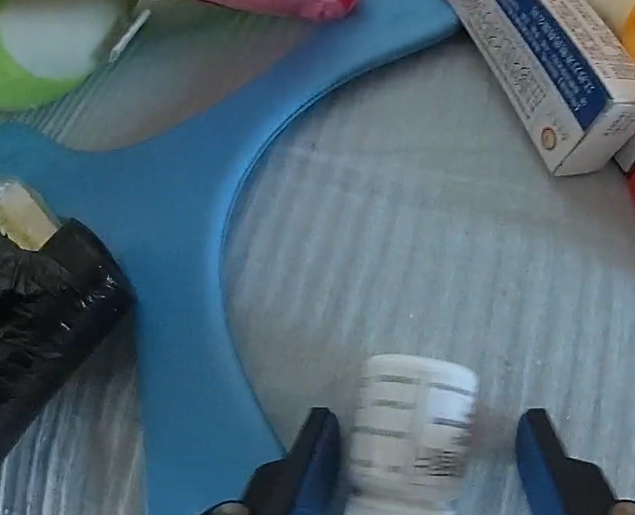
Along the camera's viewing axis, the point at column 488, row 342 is 12.5 cm out.
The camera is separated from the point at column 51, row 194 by 18.4 cm.
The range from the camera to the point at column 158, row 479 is 12.1 cm.
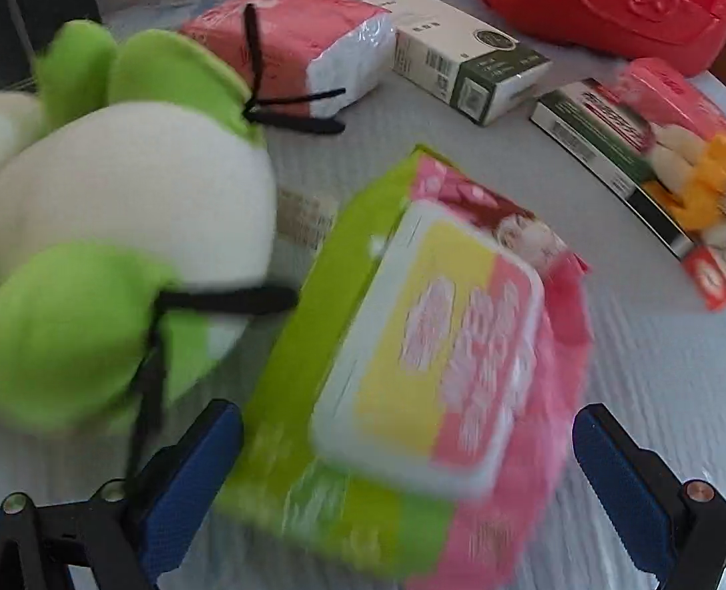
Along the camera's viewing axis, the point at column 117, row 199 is 9.2 cm out.
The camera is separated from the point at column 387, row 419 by 11.2 cm.
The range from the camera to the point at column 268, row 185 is 13.1 cm.
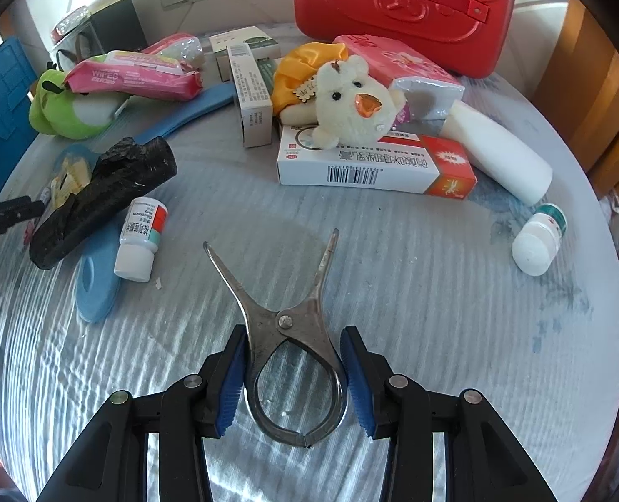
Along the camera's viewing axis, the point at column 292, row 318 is 11.8 cm out.
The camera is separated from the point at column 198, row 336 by 14.5 cm.
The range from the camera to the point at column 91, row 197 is 13.1 cm.
